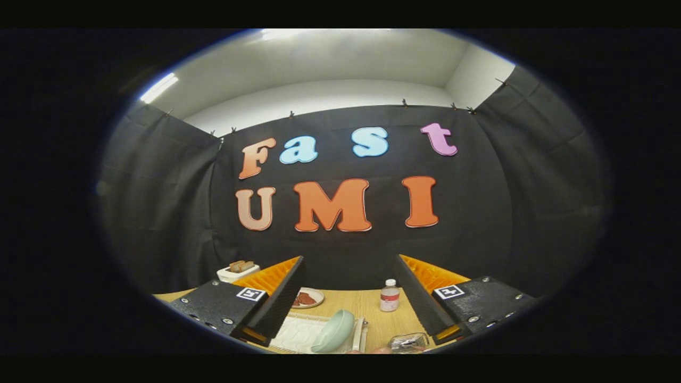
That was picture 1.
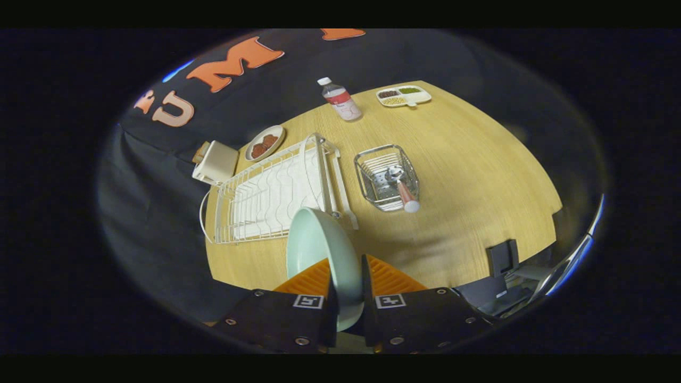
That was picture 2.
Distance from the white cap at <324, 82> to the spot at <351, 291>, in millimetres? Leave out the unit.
446

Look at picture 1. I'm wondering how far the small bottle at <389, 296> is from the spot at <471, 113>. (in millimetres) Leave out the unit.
1181

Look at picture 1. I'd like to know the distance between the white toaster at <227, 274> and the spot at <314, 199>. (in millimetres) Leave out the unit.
555

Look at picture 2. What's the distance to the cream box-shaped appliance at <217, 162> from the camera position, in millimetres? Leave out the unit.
545

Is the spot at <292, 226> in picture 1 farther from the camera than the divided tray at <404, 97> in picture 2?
Yes

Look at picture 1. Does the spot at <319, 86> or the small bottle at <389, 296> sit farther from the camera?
spot at <319, 86>

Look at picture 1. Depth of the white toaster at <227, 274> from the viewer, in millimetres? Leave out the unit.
535

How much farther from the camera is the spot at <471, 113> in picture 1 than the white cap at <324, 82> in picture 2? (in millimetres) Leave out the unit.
418

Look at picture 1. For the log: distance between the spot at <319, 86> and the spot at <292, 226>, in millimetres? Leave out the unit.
1577

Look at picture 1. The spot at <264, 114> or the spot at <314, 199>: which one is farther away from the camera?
spot at <264, 114>

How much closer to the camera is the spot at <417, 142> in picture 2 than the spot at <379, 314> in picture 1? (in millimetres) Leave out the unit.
95

